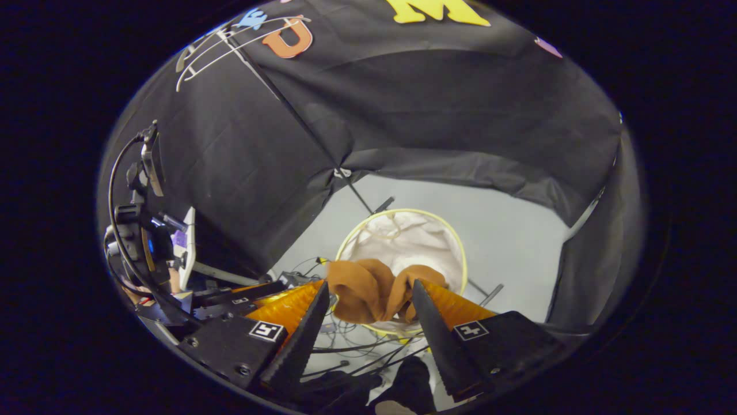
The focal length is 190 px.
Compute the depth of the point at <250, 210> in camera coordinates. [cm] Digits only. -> 111.7
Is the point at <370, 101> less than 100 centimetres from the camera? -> Yes.
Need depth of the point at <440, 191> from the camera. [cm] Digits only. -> 83.2
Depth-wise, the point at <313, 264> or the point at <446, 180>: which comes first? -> point at <446, 180>
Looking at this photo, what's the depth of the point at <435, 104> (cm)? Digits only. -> 57.8
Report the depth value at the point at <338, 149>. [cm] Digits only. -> 105.8
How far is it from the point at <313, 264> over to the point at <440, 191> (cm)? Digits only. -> 81.4
